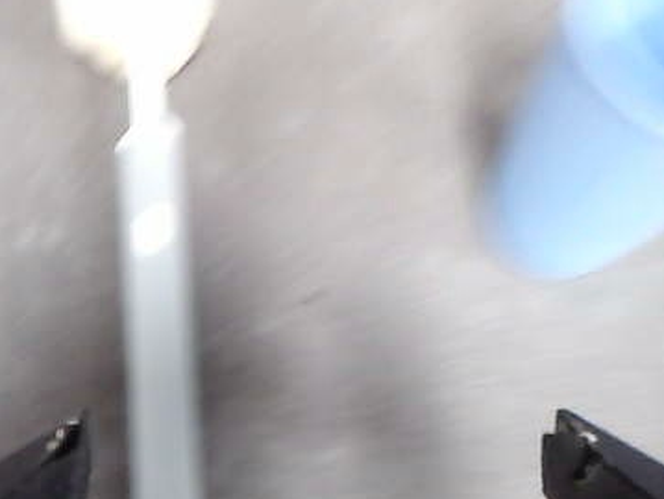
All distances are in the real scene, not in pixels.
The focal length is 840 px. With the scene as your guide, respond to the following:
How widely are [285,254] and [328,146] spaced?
0.175 ft

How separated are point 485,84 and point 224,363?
175 mm

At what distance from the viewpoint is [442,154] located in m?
0.346

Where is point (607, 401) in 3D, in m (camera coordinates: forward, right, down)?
(0.306, 0.100, 0.056)

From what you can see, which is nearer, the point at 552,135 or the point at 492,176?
the point at 552,135

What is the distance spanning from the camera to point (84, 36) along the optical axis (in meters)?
0.308

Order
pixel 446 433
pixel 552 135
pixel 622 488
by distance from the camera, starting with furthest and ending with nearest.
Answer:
1. pixel 446 433
2. pixel 552 135
3. pixel 622 488

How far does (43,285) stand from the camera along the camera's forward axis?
0.926ft

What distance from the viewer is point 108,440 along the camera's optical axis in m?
0.261

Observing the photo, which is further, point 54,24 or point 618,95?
point 54,24

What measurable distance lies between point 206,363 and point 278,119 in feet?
0.357

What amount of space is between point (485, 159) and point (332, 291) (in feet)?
0.306

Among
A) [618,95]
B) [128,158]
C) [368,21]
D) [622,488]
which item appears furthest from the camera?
[368,21]

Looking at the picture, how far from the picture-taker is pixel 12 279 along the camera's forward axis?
0.281m

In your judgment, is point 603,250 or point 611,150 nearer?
point 611,150

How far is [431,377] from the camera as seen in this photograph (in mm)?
296

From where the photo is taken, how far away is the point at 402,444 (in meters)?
0.282

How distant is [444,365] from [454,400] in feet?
0.044

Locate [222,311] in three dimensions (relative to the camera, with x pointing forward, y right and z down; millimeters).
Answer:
(292, -38, 22)

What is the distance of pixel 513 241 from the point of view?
0.314 metres

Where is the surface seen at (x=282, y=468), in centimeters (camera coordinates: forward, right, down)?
(26.9, -1.6, 7.1)

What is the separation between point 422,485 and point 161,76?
0.180m

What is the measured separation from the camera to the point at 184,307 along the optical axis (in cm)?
28.9
